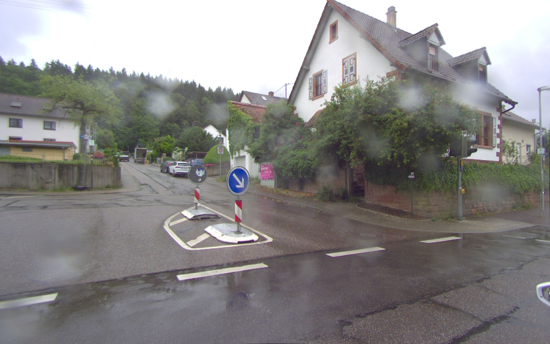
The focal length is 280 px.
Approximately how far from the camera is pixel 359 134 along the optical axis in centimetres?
1074

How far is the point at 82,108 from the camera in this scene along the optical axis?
19174mm

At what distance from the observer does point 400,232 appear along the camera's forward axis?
36.9 ft

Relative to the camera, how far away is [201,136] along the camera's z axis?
49905mm

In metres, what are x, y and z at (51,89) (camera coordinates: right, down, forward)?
(-14.91, -5.37, 18.68)

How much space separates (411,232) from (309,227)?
566cm

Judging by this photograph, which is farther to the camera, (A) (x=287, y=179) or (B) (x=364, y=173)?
(A) (x=287, y=179)

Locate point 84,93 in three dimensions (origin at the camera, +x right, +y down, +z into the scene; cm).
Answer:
(-1337, -535, 1957)

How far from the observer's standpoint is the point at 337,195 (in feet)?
44.7

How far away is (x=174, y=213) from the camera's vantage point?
9.30m

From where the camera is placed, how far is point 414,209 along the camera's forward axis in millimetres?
10917

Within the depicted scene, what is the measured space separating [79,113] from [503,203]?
25578 millimetres

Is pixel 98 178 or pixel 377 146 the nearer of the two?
pixel 377 146

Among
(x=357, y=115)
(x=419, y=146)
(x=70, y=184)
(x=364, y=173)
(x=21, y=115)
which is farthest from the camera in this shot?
(x=21, y=115)

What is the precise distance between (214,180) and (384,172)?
7.93 metres

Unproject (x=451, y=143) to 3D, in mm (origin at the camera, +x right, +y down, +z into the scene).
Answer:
(6540, -1101, 10549)

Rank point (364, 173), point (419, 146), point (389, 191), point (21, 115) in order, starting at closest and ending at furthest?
point (419, 146) < point (389, 191) < point (364, 173) < point (21, 115)

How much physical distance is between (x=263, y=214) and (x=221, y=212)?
1002mm

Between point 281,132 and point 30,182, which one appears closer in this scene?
point 30,182

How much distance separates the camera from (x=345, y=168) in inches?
545

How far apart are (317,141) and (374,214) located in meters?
3.45

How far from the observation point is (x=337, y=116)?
11.4 meters

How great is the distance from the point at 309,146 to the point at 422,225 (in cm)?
554
